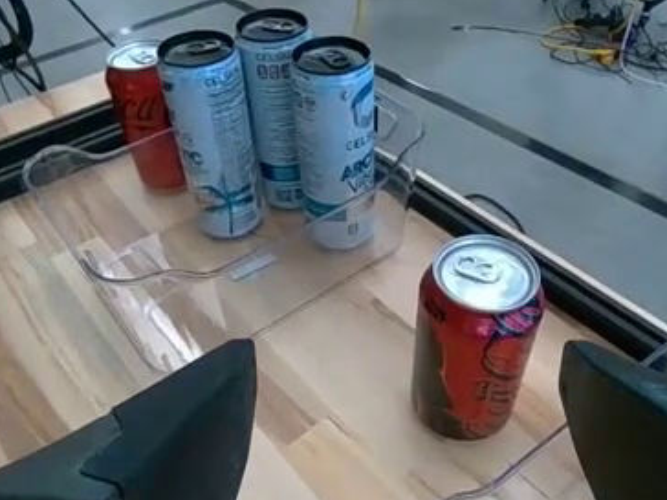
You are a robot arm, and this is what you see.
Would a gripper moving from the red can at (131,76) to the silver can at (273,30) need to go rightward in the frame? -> yes
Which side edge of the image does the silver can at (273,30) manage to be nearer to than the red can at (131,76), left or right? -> right
